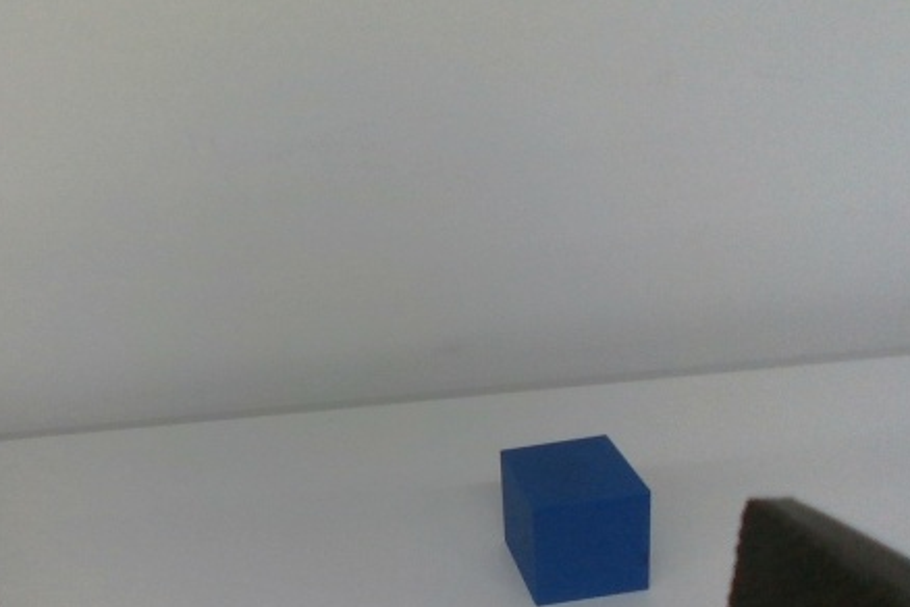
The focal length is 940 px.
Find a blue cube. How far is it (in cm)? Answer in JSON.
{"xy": [576, 491], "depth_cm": 39.5}
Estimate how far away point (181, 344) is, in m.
0.610
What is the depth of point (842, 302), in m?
0.606
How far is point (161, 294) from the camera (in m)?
0.597
